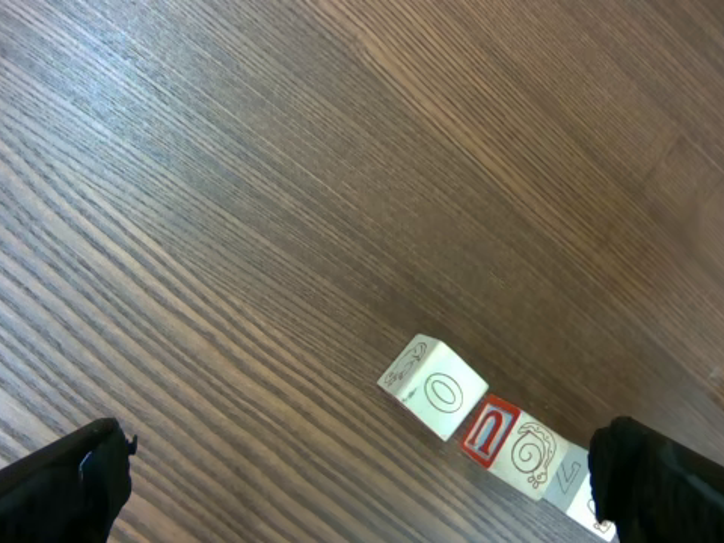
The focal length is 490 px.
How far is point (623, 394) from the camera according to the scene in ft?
0.84

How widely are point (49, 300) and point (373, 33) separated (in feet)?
0.59

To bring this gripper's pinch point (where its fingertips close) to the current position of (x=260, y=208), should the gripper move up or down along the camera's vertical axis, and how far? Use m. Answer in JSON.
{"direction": "up", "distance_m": 0.061}

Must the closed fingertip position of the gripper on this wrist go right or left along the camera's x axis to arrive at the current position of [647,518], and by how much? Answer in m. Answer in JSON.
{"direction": "right", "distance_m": 0.048}

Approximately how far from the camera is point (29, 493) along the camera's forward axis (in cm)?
7.0

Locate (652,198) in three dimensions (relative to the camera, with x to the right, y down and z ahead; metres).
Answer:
(0.158, -0.040, 0.263)

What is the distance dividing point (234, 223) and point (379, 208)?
65 mm

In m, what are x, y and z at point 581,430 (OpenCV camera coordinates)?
(0.113, 0.082, 0.249)

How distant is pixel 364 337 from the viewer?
22.2 centimetres

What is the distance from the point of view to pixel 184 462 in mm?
203

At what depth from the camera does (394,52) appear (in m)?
0.23

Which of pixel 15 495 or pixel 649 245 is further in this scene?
pixel 649 245

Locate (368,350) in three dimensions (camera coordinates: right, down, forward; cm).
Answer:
(0.3, 3.6, 22.2)

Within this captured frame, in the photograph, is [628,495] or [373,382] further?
[373,382]

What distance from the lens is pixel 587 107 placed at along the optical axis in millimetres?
254

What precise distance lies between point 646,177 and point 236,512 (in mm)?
264

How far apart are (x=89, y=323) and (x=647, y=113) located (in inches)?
11.54

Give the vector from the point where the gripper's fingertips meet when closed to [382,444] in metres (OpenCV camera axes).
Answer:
(0.009, 0.045, 0.128)

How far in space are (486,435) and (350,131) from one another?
149mm

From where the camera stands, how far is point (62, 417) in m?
0.19

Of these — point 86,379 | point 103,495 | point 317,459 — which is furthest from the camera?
point 317,459

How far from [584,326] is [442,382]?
9.9 centimetres

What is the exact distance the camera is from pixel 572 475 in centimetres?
21.7

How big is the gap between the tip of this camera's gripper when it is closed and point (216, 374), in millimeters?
128

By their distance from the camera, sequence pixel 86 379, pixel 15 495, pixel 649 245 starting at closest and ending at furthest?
pixel 15 495 → pixel 86 379 → pixel 649 245

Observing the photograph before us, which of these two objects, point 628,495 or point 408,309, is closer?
point 628,495

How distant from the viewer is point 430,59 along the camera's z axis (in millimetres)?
233
